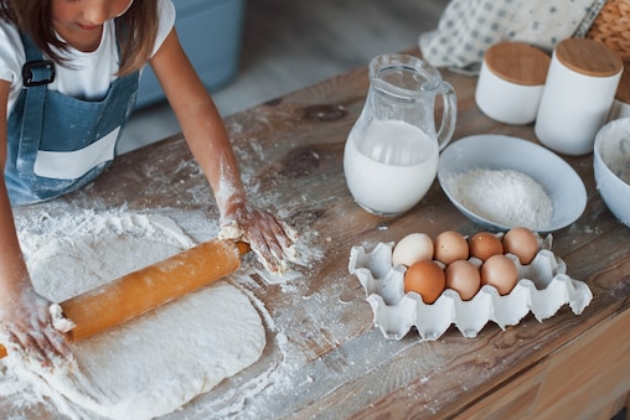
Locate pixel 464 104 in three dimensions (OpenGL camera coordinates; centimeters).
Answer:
(28, 20, -155)

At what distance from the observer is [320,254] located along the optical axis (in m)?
1.20

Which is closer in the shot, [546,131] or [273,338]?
[273,338]

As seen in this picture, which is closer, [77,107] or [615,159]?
[77,107]

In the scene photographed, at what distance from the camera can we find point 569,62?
4.61 feet

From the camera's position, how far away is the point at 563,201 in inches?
52.9

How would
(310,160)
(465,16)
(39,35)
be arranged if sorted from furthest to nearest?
(465,16), (310,160), (39,35)

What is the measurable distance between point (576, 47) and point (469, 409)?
28.0 inches

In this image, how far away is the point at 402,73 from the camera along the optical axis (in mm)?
1243

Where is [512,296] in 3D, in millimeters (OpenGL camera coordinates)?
(268, -118, -1120)

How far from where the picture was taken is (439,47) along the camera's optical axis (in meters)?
1.65

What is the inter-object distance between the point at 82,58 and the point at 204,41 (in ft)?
4.88

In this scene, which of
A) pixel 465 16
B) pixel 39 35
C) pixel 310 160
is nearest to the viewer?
pixel 39 35

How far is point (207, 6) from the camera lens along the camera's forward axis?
250cm

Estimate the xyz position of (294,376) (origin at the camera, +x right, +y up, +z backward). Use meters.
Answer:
(-0.03, -0.21, -1.02)

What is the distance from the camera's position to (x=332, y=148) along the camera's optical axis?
141cm

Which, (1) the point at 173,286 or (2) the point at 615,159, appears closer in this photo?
(1) the point at 173,286

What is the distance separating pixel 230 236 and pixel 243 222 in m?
0.04

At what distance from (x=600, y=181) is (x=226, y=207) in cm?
60

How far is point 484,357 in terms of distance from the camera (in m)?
1.09

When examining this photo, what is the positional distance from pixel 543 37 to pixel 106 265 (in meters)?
0.97

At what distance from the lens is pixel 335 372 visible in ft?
3.39

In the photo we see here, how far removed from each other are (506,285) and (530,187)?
268 mm
